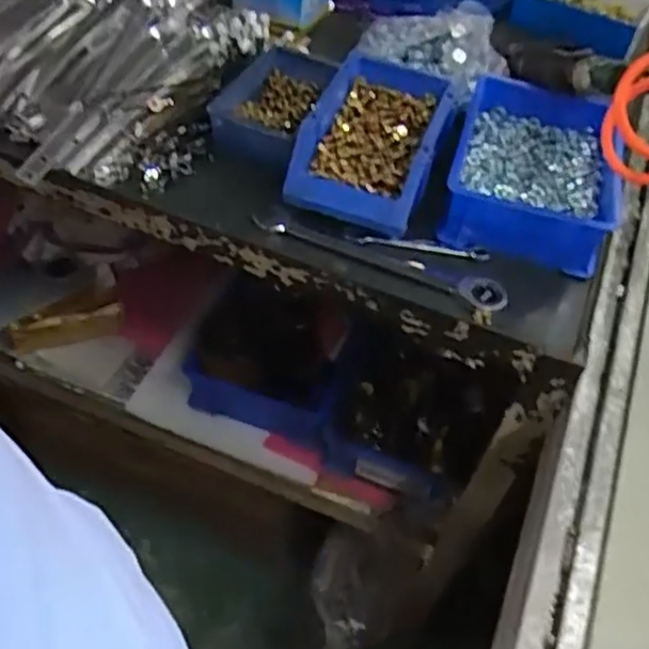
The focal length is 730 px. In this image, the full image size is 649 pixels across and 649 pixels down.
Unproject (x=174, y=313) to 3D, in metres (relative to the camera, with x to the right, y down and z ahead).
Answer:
(-0.234, -0.017, 1.145)

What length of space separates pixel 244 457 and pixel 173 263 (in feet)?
1.055

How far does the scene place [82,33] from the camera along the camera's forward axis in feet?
2.685

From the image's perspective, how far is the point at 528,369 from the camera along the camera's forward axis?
0.601m

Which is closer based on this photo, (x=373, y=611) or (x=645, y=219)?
(x=645, y=219)

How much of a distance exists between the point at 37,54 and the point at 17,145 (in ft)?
0.485

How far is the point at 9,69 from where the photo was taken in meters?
0.785

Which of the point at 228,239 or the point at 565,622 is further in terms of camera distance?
the point at 228,239

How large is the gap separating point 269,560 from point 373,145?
0.898 meters

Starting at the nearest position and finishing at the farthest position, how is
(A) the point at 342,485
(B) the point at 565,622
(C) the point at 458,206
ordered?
(B) the point at 565,622
(C) the point at 458,206
(A) the point at 342,485

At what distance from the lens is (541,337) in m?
0.599

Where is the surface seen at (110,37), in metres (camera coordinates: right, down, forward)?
(-0.239, -0.320, 0.820)

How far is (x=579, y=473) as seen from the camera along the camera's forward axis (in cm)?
54.2

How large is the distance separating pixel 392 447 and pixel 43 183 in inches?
21.42

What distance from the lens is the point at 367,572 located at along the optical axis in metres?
1.123

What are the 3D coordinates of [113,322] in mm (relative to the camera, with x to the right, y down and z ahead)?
(-307, -2, 1070)

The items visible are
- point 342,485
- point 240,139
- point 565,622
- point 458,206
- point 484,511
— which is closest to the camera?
point 565,622

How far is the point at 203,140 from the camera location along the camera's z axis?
704 mm

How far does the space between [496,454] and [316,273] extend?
0.245 metres

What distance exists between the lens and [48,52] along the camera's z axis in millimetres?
791

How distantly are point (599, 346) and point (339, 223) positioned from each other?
24.7 centimetres

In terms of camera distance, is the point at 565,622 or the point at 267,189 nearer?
the point at 565,622

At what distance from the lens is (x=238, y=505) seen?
1.287m
